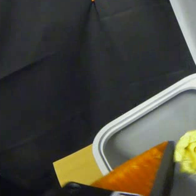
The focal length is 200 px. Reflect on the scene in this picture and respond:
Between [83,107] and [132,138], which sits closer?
[132,138]

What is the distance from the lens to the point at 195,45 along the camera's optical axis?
0.705ft

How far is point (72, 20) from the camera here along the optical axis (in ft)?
2.115

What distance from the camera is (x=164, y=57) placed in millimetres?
623

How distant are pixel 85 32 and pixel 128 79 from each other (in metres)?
0.271

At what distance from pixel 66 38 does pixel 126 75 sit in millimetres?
291

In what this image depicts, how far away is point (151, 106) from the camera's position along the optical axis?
271 mm

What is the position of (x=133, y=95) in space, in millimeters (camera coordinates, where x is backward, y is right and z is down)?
(-851, 155, -11)

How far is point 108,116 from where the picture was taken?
1.058 m

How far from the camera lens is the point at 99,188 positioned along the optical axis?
0.088 m

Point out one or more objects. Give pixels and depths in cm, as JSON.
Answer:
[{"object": "smooth grey plastic bin", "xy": [139, 129], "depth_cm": 29.2}]

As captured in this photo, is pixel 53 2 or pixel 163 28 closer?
pixel 163 28

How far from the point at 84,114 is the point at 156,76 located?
550mm

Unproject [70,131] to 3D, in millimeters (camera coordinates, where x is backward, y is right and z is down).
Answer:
(-1221, -186, 235)

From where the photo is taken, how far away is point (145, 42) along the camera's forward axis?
0.615 m

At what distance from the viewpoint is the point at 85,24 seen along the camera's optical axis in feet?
2.106

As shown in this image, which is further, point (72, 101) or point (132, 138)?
point (72, 101)

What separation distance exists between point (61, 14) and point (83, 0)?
0.331 ft
